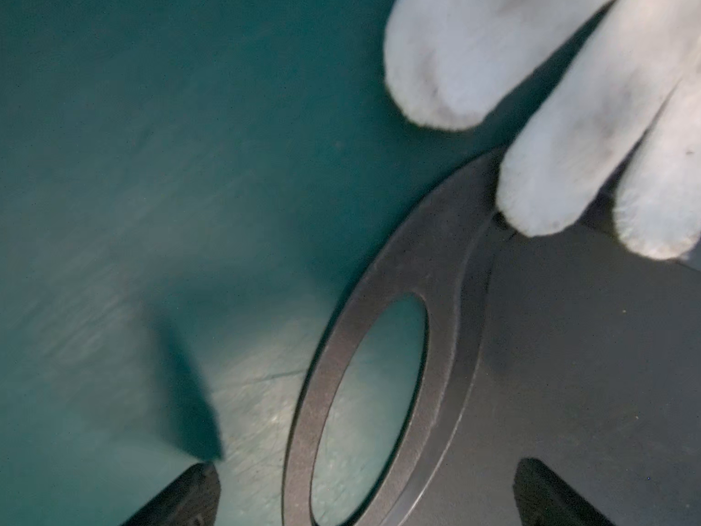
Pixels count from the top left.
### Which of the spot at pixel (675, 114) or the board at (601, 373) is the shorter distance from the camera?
spot at pixel (675, 114)

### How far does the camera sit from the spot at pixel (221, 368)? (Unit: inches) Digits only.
3

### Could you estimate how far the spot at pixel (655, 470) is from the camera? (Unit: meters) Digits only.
0.14

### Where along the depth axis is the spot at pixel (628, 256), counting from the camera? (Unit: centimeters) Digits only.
10

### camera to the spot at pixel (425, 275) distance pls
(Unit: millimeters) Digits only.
89

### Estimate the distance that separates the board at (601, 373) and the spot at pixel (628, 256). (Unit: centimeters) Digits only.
5

